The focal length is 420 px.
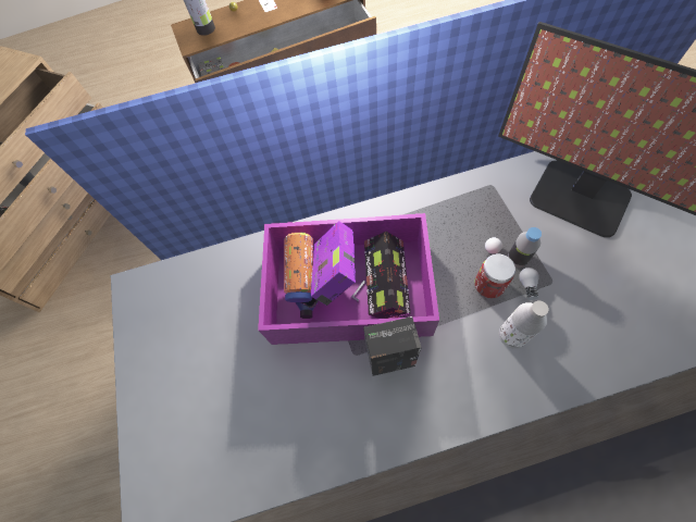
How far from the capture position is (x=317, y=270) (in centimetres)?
90.6

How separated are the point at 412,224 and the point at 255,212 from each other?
0.65 m

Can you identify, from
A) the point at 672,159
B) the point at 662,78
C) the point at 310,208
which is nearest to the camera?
the point at 662,78

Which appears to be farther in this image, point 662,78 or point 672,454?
point 672,454

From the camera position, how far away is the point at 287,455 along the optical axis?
89.1 cm

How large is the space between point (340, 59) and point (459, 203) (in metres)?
0.47

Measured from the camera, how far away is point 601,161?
975mm

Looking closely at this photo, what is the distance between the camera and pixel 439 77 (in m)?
1.15

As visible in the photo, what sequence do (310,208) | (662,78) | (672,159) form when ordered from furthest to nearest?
(310,208)
(672,159)
(662,78)

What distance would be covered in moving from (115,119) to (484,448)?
160.6cm

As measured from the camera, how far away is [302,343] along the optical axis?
99.2 cm

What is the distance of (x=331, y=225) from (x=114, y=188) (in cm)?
63.6

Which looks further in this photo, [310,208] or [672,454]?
[310,208]

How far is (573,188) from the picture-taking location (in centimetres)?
110.0

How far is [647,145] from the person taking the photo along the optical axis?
2.892 feet

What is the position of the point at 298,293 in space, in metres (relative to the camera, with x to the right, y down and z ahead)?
(-0.107, 0.069, 0.908)

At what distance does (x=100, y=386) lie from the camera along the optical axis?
180.8 cm

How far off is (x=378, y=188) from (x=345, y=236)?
649 mm

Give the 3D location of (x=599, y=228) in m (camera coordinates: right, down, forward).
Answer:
(0.630, -0.080, 1.054)

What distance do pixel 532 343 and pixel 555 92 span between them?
55.0 centimetres

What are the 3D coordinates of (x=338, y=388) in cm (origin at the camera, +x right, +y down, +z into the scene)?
(-2.1, 28.6, 94.3)

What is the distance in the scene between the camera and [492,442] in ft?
5.26
